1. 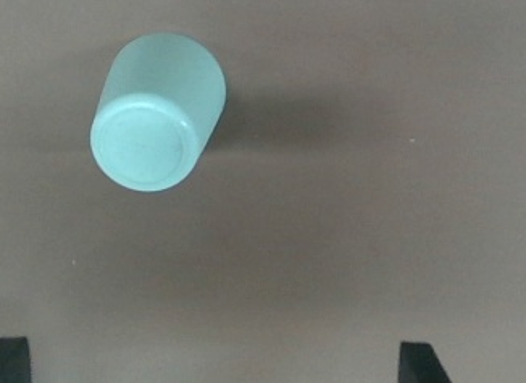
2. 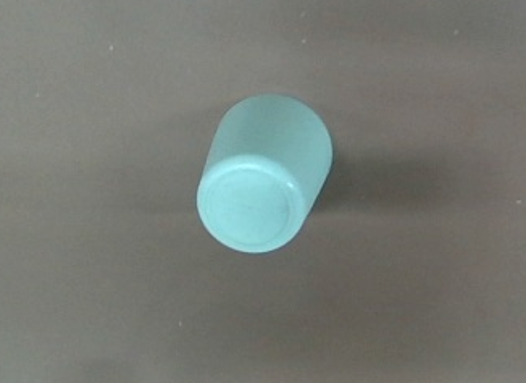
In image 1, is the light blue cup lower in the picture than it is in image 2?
no
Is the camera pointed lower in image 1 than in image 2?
yes
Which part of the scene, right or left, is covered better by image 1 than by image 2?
right
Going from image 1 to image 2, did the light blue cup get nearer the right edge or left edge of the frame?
right edge
